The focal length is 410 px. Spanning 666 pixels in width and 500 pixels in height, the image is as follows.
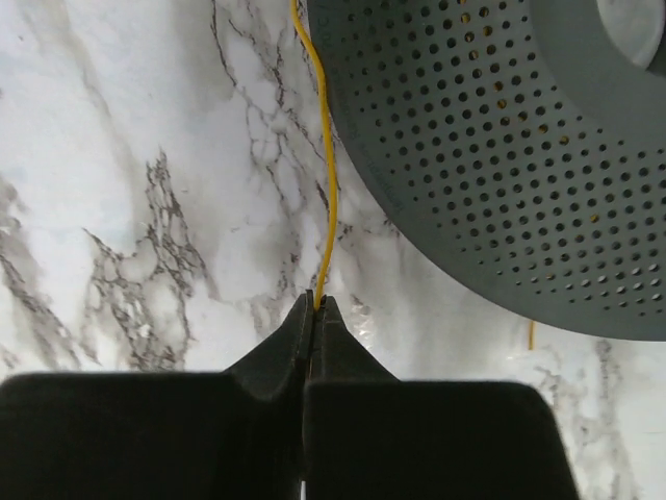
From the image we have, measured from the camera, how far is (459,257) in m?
0.12

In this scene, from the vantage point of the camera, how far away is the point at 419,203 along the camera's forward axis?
11.5 centimetres

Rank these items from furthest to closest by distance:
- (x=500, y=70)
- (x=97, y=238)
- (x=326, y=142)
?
(x=97, y=238) → (x=326, y=142) → (x=500, y=70)

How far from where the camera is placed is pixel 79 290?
8.28 inches

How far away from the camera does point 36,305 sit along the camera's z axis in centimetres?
21.6

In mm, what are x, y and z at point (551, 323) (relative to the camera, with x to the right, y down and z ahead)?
(64, 20, 121)

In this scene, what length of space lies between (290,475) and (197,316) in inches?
6.07

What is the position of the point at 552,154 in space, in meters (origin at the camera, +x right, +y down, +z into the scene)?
(0.058, -0.027, 0.108)

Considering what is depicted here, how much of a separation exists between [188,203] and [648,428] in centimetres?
24.9

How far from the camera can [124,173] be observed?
0.19 metres

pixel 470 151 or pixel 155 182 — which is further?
pixel 155 182

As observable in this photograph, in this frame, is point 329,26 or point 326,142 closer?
point 329,26

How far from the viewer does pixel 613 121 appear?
10.5 centimetres

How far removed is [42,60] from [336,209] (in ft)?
0.49

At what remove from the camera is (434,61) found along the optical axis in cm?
10.5

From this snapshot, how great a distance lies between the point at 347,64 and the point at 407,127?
0.076 ft

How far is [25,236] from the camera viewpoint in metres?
0.21

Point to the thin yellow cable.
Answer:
[330, 176]
